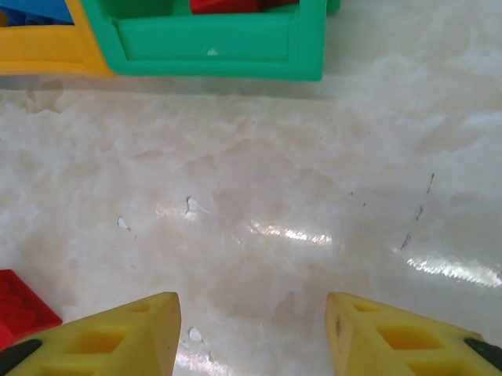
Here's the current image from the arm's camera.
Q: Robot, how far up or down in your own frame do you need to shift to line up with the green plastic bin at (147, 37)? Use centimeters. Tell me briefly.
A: Approximately 7.5 cm up.
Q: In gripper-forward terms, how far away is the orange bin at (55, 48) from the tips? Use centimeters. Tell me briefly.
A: 13.4 cm from the fingertips.
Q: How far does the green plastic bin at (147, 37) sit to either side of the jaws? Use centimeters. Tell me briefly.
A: Roughly 5.3 cm left.
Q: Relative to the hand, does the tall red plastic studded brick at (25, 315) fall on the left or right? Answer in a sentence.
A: It's left for the tall red plastic studded brick at (25, 315).
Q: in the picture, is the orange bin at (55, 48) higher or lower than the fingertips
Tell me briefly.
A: In the picture, the orange bin at (55, 48) appears higher than the fingertips.
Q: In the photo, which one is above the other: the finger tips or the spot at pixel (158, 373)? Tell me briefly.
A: In the photo, the finger tips are above the spot at pixel (158, 373).
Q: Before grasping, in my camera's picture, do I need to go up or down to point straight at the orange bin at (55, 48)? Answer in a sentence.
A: Head up to aim at the orange bin at (55, 48).
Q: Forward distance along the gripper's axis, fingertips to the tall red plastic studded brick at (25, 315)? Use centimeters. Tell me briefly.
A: Roughly 6.9 cm.
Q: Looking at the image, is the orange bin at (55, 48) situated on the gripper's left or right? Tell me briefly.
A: Left, judging by the image.
